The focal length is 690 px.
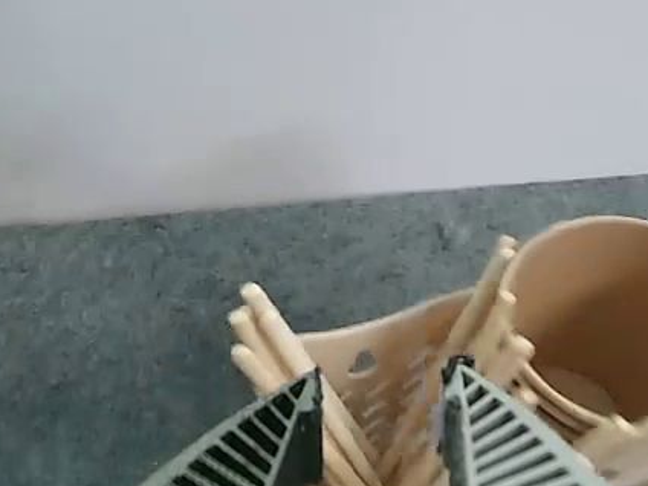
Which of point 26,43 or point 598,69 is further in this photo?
point 598,69

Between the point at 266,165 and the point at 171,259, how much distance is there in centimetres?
8.6

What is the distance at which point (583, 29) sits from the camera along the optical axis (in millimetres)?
397

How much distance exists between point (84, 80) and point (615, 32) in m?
0.301

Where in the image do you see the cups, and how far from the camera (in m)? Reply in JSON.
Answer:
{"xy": [628, 312], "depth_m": 0.234}

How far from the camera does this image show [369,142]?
448 mm

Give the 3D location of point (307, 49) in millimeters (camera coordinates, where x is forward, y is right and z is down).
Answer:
(391, -9, -107)

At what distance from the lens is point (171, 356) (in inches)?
15.33

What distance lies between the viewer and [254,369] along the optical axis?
0.625 feet

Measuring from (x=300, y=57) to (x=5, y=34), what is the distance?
15.2 centimetres

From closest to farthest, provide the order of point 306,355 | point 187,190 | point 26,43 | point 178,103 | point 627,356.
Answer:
point 306,355
point 627,356
point 26,43
point 178,103
point 187,190

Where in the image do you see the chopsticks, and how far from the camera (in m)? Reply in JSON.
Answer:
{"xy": [286, 350], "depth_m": 0.194}

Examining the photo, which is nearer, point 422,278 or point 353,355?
point 353,355

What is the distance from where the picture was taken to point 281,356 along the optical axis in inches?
7.70

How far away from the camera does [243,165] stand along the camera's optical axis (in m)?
0.452

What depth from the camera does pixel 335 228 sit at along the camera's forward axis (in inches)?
17.76

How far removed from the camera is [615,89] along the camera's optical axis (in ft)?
1.424

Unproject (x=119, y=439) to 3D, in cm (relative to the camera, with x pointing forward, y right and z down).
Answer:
(35.8, -10.6, 10.2)

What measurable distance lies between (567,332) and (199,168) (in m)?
0.273
